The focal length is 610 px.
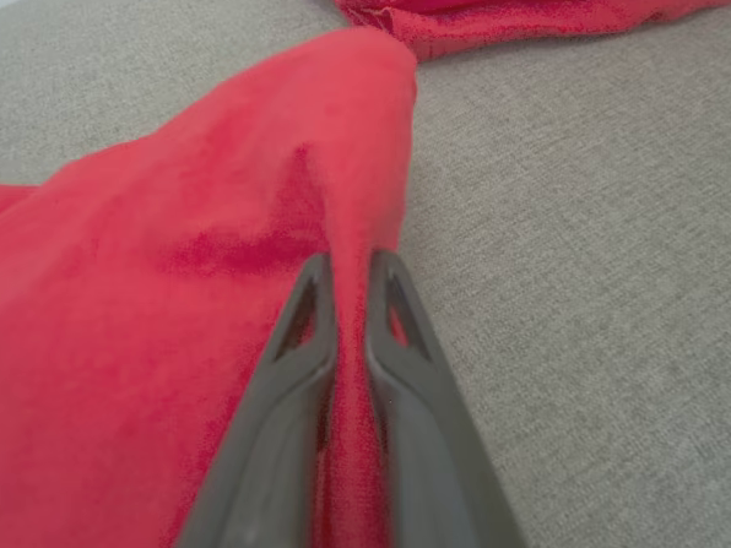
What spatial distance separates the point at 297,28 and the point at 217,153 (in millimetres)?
138

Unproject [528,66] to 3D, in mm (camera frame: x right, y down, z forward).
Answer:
(58, -75, 213)

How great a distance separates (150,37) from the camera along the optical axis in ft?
0.91

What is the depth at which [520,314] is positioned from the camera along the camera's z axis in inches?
6.11

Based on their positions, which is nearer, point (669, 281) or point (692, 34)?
point (669, 281)

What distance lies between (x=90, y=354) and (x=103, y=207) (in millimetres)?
36

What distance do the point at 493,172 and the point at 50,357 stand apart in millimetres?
131

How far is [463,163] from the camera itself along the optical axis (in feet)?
0.62

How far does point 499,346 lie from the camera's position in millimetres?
151

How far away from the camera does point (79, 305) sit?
130 millimetres

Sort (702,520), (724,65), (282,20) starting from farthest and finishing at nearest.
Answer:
1. (282,20)
2. (724,65)
3. (702,520)

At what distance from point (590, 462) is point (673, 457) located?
0.02 meters

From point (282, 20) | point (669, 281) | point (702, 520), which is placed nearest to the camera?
point (702, 520)

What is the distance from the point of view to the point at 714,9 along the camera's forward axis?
0.22 meters

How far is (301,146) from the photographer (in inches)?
4.93

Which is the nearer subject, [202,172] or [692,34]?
[202,172]

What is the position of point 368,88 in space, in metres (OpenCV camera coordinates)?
(0.001, -0.042, 0.133)

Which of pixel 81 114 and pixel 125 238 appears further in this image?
pixel 81 114

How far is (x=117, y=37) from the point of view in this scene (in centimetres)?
28.5

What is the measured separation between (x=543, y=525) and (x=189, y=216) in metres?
0.10

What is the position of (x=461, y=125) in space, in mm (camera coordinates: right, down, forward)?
(32, -50, 200)

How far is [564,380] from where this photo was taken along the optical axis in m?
0.14

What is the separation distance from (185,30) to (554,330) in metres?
0.22
